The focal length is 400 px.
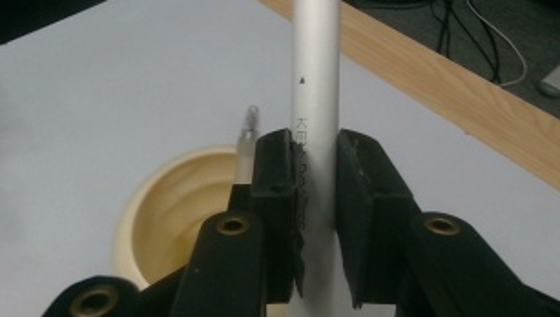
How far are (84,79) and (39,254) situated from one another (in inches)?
7.11

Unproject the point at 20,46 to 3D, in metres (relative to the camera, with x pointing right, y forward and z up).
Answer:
(-0.276, 0.413, 0.120)

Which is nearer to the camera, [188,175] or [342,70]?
[188,175]

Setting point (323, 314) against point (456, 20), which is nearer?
point (323, 314)

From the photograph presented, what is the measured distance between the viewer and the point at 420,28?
4.756ft

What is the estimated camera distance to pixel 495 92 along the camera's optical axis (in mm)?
396

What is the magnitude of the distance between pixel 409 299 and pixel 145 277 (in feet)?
0.408

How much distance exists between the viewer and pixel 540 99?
1217 mm

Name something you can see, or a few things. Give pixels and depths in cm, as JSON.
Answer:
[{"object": "white pen", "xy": [314, 108], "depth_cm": 9.5}]

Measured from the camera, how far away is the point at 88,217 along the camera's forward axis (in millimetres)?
291

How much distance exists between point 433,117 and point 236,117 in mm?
173

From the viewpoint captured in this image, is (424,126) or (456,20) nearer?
(424,126)

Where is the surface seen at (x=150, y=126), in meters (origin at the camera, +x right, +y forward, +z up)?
(-0.113, 0.344, 0.028)

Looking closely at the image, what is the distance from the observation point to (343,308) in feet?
0.829

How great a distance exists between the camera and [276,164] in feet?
0.280

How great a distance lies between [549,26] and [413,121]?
1466 millimetres

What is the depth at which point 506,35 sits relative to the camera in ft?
4.618

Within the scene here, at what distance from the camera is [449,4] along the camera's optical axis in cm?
151.4
